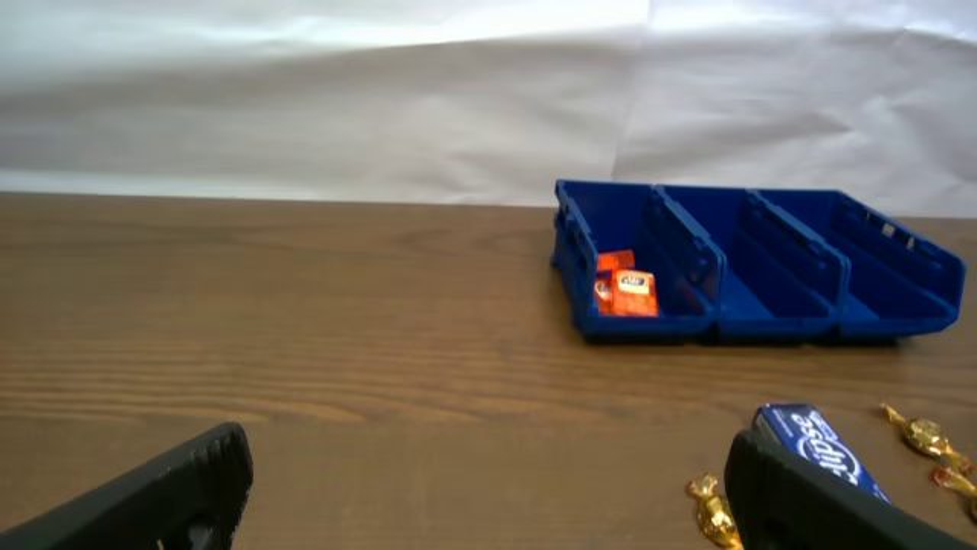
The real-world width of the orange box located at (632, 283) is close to 3 cm.
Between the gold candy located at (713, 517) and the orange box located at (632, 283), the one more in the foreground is the gold candy.
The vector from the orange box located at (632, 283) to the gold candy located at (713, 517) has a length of 19 cm.
